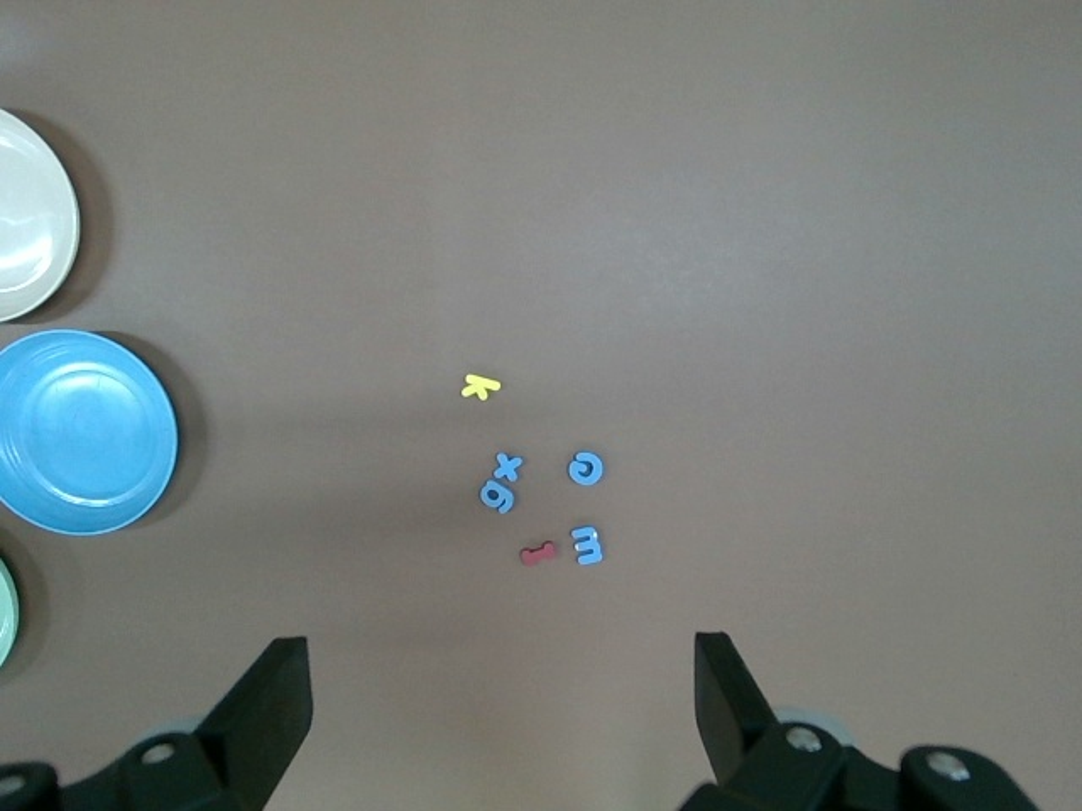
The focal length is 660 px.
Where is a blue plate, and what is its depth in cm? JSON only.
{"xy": [88, 421], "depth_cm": 63.7}
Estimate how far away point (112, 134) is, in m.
0.606
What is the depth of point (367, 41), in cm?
59.0
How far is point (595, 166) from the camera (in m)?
0.599
